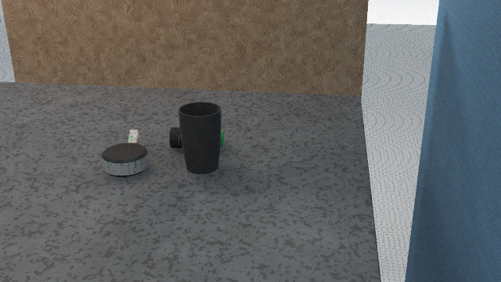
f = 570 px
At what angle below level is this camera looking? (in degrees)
23

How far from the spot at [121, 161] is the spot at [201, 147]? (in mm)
148

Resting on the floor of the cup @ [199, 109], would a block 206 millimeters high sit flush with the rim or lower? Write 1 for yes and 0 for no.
0

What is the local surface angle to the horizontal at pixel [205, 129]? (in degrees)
88

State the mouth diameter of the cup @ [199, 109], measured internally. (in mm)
72

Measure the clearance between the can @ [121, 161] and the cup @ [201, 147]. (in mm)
68

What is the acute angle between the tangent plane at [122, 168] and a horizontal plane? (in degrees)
90

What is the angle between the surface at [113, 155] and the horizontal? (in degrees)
1

